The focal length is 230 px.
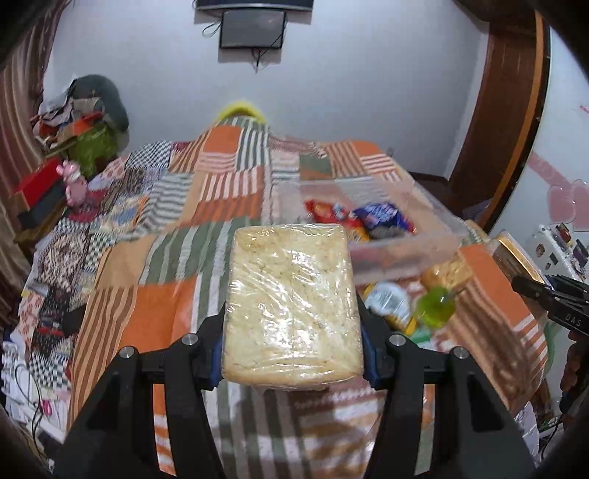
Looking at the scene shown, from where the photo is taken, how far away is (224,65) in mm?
1099

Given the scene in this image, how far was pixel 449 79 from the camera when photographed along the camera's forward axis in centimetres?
128.4

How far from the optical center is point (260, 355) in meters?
0.08

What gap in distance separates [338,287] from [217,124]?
2.777ft

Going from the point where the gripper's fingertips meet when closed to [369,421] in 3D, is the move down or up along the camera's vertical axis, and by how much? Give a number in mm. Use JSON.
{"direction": "down", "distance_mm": 129}

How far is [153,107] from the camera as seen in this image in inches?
44.97

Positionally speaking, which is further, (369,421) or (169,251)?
(169,251)

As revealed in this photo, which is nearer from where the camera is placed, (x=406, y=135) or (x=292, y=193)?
(x=292, y=193)

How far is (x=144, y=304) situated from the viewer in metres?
0.26

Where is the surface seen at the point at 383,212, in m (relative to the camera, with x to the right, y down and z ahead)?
(0.133, -0.039, 0.323)

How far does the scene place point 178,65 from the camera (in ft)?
3.28

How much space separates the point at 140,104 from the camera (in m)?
1.10

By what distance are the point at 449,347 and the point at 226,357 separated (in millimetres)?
251

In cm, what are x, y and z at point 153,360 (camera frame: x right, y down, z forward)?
(-5.3, 4.6, 6.3)

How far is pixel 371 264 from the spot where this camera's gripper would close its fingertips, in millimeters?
152

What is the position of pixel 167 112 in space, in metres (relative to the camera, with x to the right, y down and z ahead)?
(-0.888, -0.870, 1.210)

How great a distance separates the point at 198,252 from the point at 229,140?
515 mm

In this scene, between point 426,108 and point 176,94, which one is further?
point 426,108

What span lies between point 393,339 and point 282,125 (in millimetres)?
1655

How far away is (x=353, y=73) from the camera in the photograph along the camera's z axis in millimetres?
1269

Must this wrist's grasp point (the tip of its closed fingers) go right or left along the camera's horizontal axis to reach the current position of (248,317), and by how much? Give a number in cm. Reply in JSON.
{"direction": "left", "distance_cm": 1.9}

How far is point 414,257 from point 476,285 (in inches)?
5.82

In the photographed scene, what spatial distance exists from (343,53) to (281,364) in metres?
1.74

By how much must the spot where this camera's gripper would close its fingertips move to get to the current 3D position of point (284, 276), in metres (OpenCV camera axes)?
(-0.005, -0.018, -0.034)

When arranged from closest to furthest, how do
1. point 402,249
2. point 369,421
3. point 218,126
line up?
point 369,421, point 402,249, point 218,126

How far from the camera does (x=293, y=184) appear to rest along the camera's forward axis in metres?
0.34

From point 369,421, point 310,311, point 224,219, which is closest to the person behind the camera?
point 310,311
